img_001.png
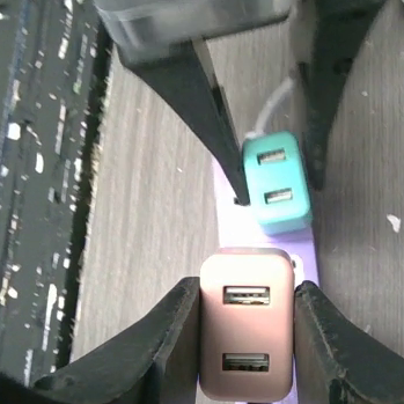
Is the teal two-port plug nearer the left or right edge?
right
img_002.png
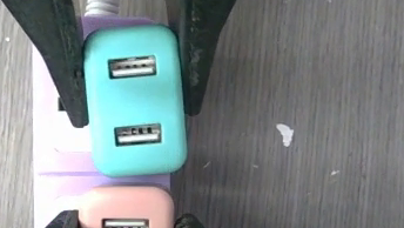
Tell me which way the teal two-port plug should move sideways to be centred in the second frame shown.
right
